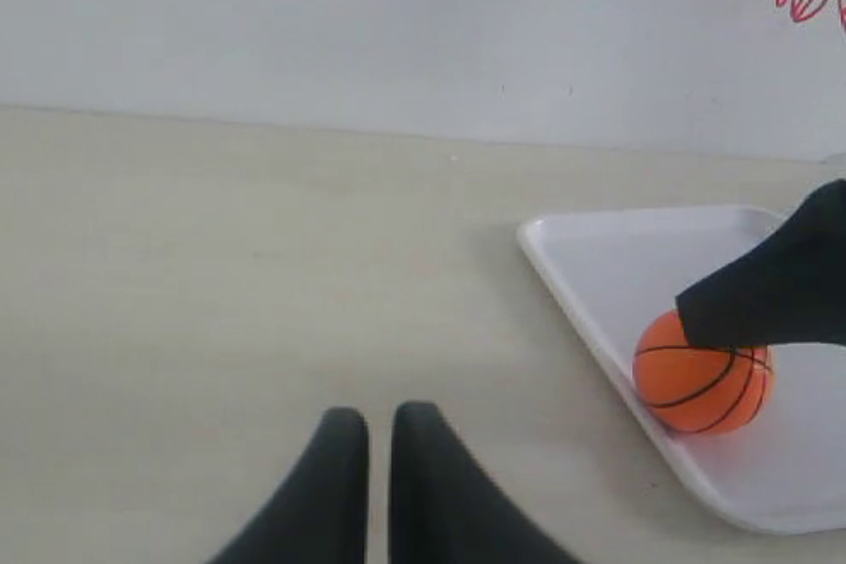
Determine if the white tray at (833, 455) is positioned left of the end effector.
No

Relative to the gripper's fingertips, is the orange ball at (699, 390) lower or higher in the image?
Higher

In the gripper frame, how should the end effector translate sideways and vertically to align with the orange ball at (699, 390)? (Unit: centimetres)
Right: 14 centimetres / down: 11 centimetres

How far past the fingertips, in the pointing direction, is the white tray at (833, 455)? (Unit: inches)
Approx. 10 inches

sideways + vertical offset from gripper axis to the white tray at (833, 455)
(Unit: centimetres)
Right: 22 centimetres / down: 15 centimetres

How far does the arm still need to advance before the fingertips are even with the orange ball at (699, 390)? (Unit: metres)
Approx. 0.24 metres

